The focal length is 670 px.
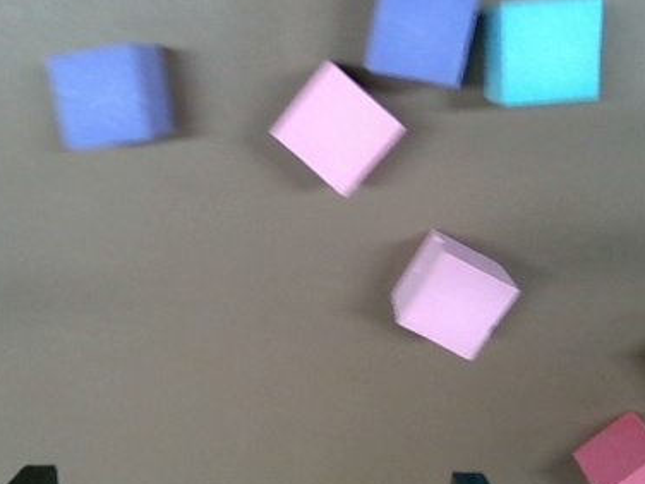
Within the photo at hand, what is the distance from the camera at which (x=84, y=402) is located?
0.561 metres

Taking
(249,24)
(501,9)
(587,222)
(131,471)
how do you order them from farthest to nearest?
(131,471) > (587,222) > (249,24) > (501,9)

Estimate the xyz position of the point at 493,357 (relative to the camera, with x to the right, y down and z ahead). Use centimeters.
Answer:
(13.7, 9.3, 53.8)

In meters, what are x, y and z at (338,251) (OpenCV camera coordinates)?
(0.012, 0.008, 0.518)

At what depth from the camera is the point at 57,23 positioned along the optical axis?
0.476 m

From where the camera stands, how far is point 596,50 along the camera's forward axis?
41.6 cm

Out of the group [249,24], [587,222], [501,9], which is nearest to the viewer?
[501,9]

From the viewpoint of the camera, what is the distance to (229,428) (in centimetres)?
56.4

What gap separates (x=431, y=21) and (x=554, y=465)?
1.245ft

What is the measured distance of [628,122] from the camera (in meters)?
0.485

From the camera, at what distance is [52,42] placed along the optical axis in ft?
1.575

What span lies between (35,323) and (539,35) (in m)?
0.439

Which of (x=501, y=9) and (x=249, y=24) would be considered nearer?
(x=501, y=9)

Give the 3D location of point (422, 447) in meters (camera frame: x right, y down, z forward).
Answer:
(0.084, 0.174, 0.562)

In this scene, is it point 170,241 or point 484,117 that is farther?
point 170,241

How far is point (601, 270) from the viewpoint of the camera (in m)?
0.515

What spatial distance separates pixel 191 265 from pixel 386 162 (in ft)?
0.565

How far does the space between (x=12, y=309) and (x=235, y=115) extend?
0.815 ft

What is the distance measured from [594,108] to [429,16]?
152mm

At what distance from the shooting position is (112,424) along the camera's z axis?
566mm

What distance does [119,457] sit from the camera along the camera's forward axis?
1.886ft

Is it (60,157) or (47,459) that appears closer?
(60,157)

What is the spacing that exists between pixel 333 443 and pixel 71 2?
403 millimetres
